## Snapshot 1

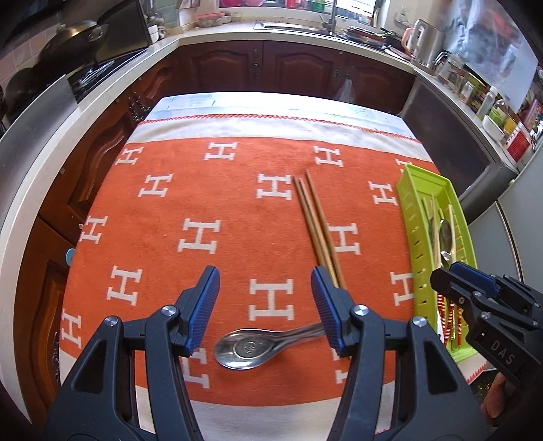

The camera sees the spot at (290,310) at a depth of 20.0 cm.
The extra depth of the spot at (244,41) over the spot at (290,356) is 44.8 cm.
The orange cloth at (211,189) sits 27.7 cm from the camera.
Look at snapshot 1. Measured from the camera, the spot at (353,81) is 76.2 cm away.
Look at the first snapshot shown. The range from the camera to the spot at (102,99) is 29.2 cm.
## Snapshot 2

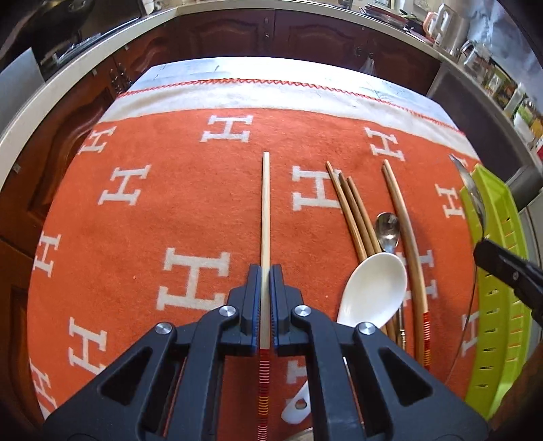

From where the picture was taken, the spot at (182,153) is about 17.7 cm away.
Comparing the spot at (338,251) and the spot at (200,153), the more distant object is the spot at (200,153).
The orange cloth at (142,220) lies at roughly 14.4 cm from the camera.
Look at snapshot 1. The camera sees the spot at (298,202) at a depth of 27.4 cm.
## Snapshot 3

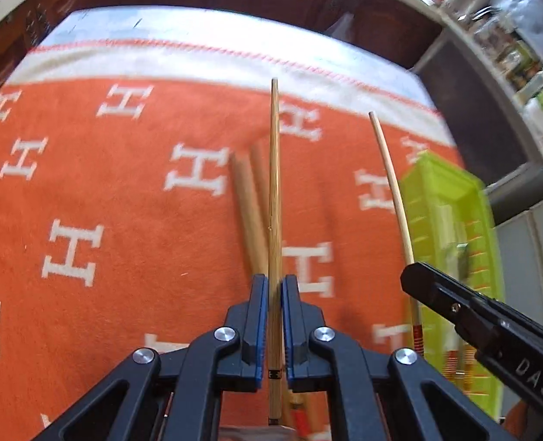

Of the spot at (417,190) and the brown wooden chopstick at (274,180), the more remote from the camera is the spot at (417,190).
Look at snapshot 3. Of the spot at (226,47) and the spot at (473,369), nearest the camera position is the spot at (473,369).
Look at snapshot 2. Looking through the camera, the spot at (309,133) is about 19.8 cm away.
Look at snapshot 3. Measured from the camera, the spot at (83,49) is 21.8 cm away.
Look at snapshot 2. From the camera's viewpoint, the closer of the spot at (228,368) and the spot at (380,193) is the spot at (228,368).
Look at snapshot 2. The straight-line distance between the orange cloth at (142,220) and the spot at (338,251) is 15.0 cm.
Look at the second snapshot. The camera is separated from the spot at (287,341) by 6.6 cm.
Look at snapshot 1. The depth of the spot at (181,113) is 38.8 cm.
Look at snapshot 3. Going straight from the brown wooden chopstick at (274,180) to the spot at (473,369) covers 28.3 cm.
